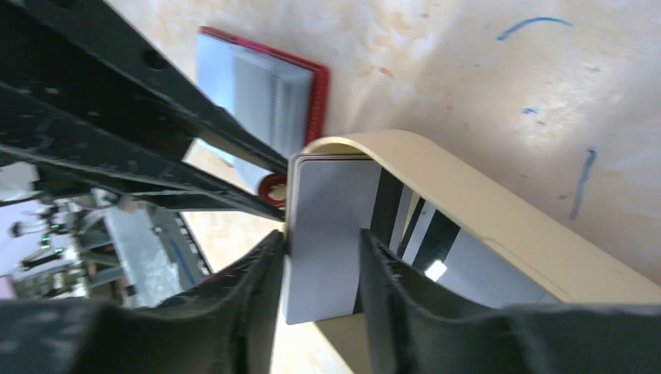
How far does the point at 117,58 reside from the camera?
0.425 ft

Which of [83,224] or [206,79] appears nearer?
[206,79]

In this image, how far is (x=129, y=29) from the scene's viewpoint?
13.1cm

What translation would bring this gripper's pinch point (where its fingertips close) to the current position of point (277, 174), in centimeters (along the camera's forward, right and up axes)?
(2.3, -2.3, 2.8)

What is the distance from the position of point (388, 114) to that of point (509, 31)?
0.196ft

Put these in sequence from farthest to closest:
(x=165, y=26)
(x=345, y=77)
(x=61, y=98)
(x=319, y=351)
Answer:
(x=165, y=26) → (x=319, y=351) → (x=345, y=77) → (x=61, y=98)

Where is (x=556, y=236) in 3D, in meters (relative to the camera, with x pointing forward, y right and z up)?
(0.100, 0.068, -0.014)

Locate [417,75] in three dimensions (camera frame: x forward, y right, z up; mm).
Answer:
(144, 37, 49)

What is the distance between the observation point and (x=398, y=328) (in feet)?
0.22

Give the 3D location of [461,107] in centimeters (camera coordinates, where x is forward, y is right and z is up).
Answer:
(13.2, 5.1, 3.2)

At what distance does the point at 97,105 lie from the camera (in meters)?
0.15

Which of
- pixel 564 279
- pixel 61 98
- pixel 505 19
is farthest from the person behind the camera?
pixel 61 98

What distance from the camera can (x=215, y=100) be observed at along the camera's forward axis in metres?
0.27

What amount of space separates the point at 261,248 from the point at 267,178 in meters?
0.06

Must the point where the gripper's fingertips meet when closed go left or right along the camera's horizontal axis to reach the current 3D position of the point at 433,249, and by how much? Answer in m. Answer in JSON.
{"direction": "right", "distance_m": 0.048}

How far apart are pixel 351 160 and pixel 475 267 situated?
0.212 ft

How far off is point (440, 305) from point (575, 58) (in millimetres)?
89

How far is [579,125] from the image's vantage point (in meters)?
0.10

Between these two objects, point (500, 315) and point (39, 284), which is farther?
point (39, 284)

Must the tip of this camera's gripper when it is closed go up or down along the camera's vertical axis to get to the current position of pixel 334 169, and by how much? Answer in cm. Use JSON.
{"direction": "up", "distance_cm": 2.8}

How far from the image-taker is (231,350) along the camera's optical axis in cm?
6.3

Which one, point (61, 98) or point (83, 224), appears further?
point (83, 224)

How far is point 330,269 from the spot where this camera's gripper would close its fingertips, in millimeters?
18

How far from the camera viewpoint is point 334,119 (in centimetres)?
18.8

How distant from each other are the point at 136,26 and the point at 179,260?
1.042 feet

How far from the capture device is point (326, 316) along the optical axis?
16.7cm
